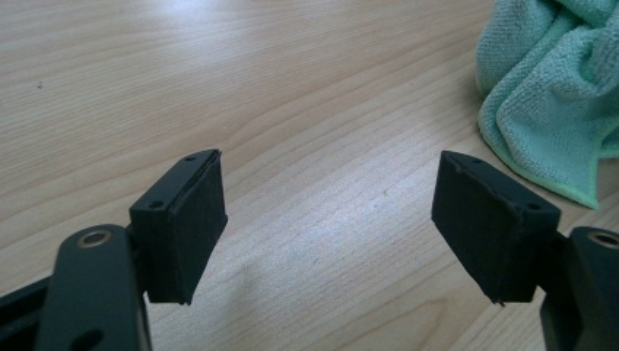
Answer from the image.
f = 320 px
### How far does the cloth near x=555, y=95 lie from the point of view of this shot? In inches, please. Format: JSON
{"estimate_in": 6}

### What's the z-distance of the surface at x=245, y=148 from the camera? In inches, please. Format: JSON
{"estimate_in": 7}

### How far from the camera would you say the surface at x=29, y=258 is? In inches, please. Format: JSON
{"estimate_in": 5}

### Work out whether the surface at x=213, y=206 or the surface at x=475, y=15 is the more distant one. Format: JSON
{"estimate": "surface at x=475, y=15"}

### Is the surface at x=260, y=215 further away from the camera than the surface at x=446, y=138? Format: JSON
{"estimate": false}

